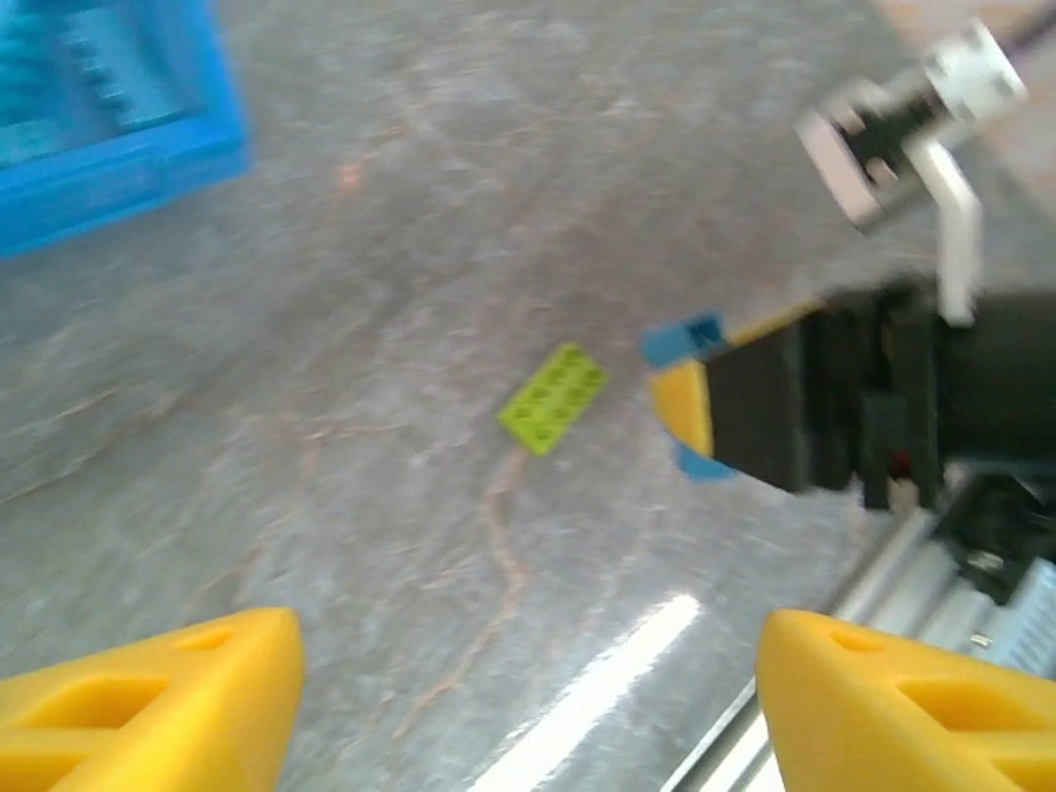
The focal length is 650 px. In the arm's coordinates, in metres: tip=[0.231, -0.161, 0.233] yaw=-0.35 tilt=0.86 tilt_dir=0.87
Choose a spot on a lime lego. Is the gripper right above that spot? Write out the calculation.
Lime lego: pixel (555, 400)
Going straight down, the gripper lands at: (352, 631)
Offset right in the image ≈ 0.097 m
Offset up in the image ≈ 0.119 m
Image right, in the arm's axes = (cos(yaw), sin(yaw)) = (cos(-0.35), sin(-0.35)) = (0.939, -0.343)
Image up, in the arm's axes = (-sin(yaw), cos(yaw)) = (0.343, 0.939)
Move = offset right × image right + offset up × image up = 0.097 × (0.939, -0.343) + 0.119 × (0.343, 0.939) = (0.132, 0.078) m
Goal = tip + move = (0.231, -0.161) + (0.132, 0.078) = (0.363, -0.083) m
Distance to move = √(0.132² + 0.078²) = 0.153 m
Lined up (within 0.02 m)? 0.153 ≥ 0.02, so no
